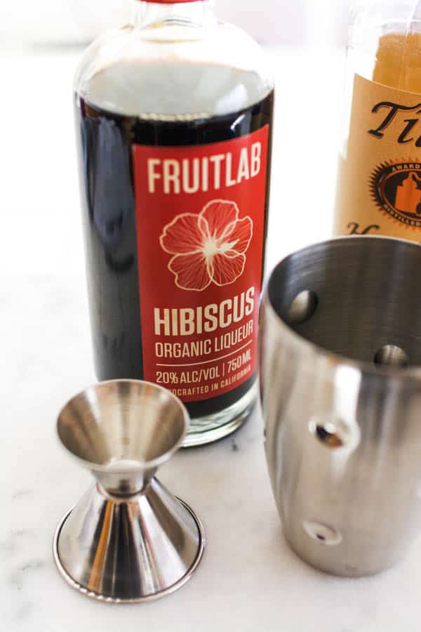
Prompt: Report the point-to-point distance between the bottle shoulder @ (174,70) and the red bottle label @ (201,262). (in meters) Digits only.
Response: 0.082

Prompt: How far would I have to move to get from the stainless steel jigger @ (125,496) to the jigger base rim @ (134,599) in a straight line? (in meters) Digits only.
Response: 0.042

Prompt: Find the distance between the red bottle label @ (201,262) and the camera. (in meters) Digits only.
Response: 0.529

Prompt: distance from camera to the jigger base rim @ (134,599)? (in meters) Digits only.
Response: 0.502

Prompt: Camera distance of the bottle shoulder @ (174,70)? (in meters) Digits only.
Response: 0.529

Prompt: Tell me the distance between the camera and the stainless steel jigger @ (125,496). (in meters) Digits only.
Response: 0.501

Prompt: Please determine how far apart the point at (87,442) and the point at (198,246) are. (in meters) Digits only.
Response: 0.093

